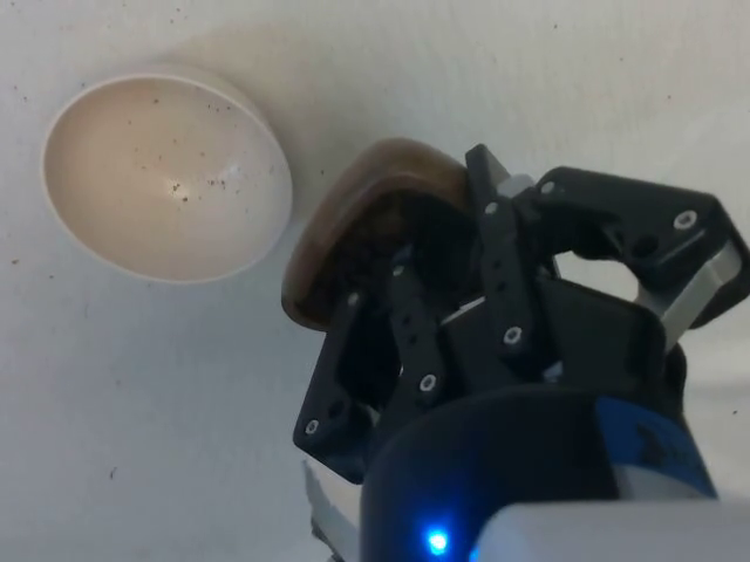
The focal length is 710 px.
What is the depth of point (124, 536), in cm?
63.7
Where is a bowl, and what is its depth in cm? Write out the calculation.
Position in the image: (165, 175)
Opposite edges: (115, 75), (217, 278)
Span in the image = sqrt((217 - 115)^2 + (278 - 75)^2) = 227 px
Actual span ≈ 11.8 cm
Distance from the camera = focal length * actual span / span in the image = 710 * 11.8 / 227 = 36.9 cm
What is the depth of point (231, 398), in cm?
53.2
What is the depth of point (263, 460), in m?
0.582
